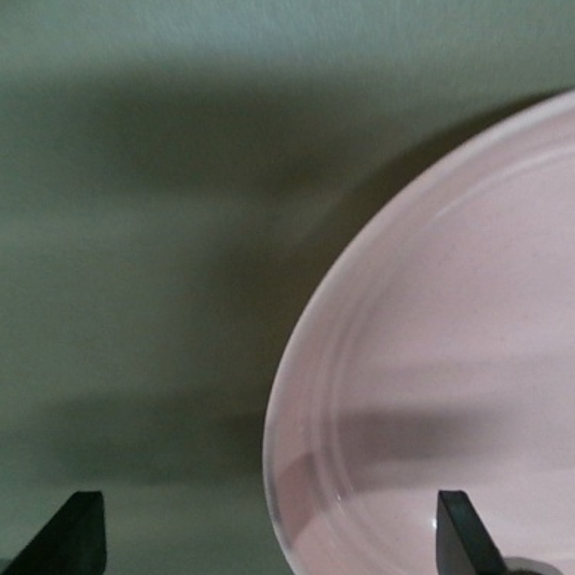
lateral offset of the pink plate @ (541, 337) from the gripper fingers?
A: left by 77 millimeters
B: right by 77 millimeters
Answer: B
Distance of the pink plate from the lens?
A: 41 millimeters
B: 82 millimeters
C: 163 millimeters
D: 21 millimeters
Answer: C
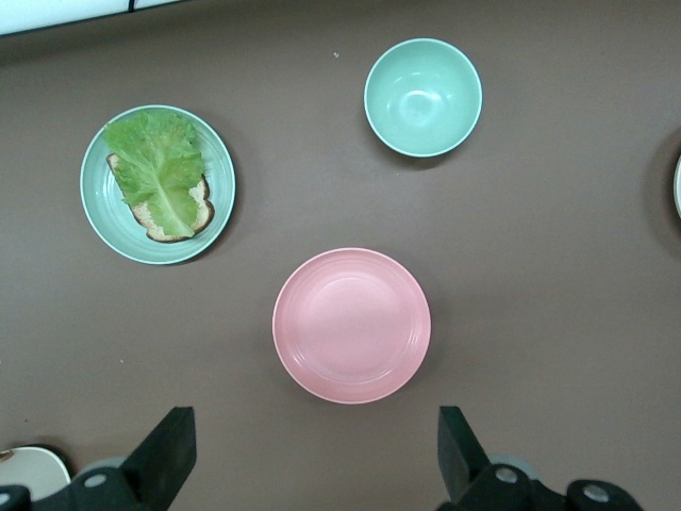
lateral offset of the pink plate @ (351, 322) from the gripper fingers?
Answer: right by 20 millimeters
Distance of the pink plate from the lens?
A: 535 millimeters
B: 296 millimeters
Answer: A
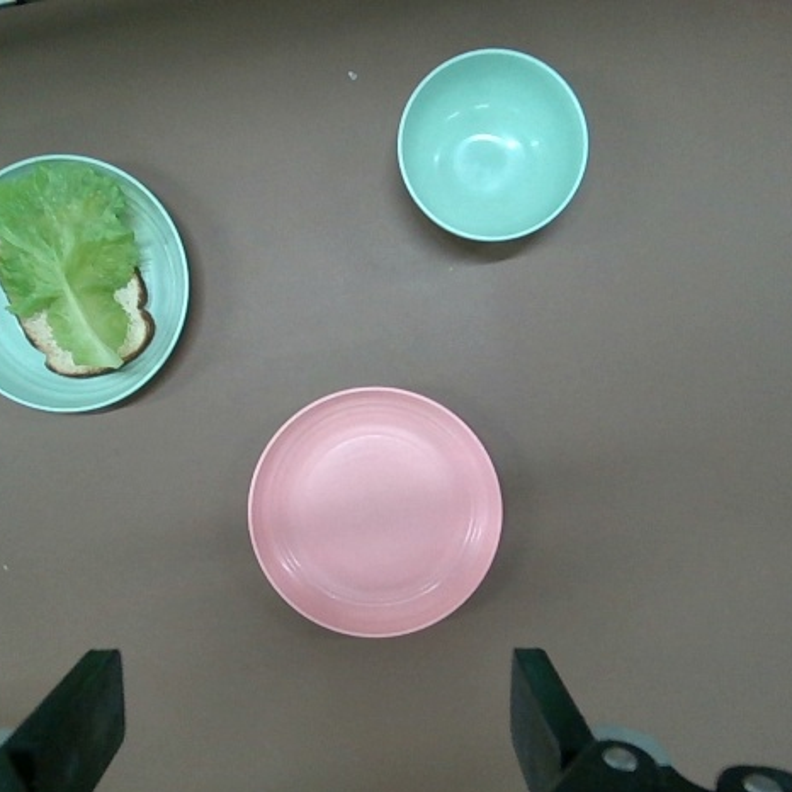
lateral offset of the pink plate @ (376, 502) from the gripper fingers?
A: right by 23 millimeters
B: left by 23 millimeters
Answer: A
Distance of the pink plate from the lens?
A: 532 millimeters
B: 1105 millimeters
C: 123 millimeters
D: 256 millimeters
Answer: A
